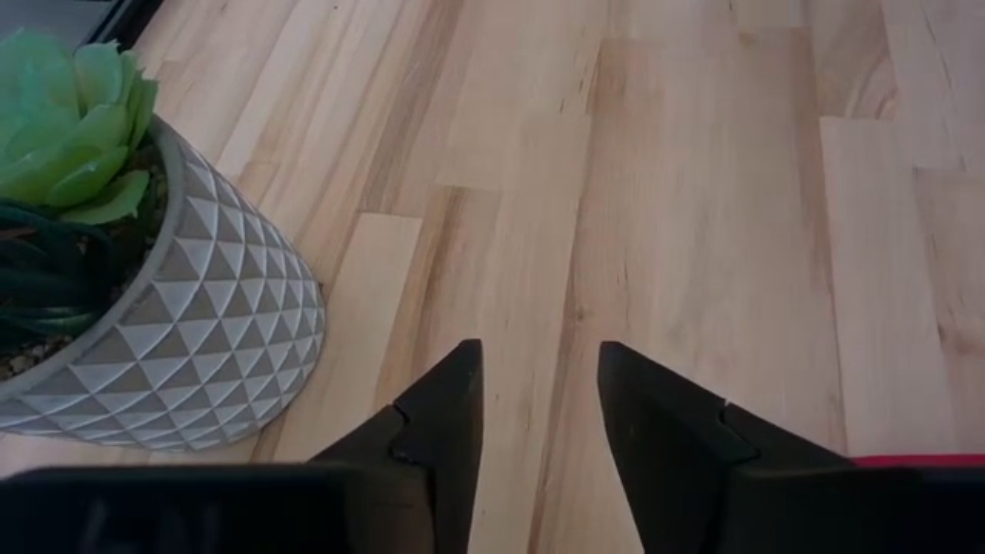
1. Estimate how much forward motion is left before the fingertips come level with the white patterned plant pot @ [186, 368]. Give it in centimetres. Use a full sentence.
The white patterned plant pot @ [186, 368] lies ahead of the gripper tips, along the gripper axis, by 7.2 centimetres.
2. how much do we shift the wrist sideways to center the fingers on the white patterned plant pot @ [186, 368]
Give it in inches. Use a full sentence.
To line the gripper up with the white patterned plant pot @ [186, 368], it needs to move 5.1 inches to the left.
